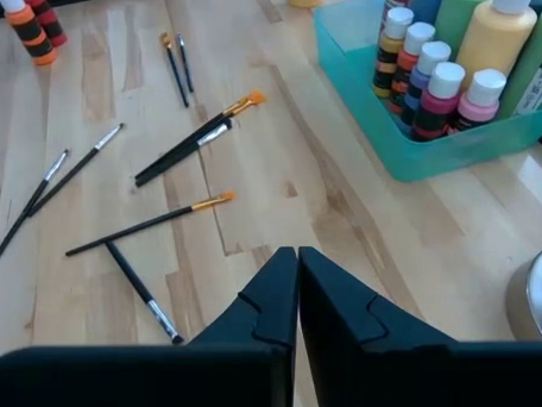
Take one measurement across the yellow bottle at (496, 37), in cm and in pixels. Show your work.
Physical size ≈ 4.7 cm
Endpoints: (470, 24), (520, 49)
Size in pixels = √((520 − 470)² + (49 − 24)²) = 56 px
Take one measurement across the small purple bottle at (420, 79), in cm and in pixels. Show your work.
Physical size ≈ 8.9 cm
Endpoints: (401, 119), (440, 41)
Size in pixels = √((440 − 401)² + (119 − 41)²) = 87 px
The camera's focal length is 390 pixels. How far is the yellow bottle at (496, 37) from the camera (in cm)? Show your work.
Depth = focal length × physical size ÷ size in pixels = 390 × 4.7 ÷ 56 = 32.7 cm
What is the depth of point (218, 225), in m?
0.378
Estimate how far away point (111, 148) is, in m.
0.450
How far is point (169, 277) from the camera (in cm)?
34.8
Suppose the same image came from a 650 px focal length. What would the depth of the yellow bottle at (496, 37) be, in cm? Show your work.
Depth = focal length × physical size ÷ size in pixels = 650 × 4.7 ÷ 56 = 54.6 cm
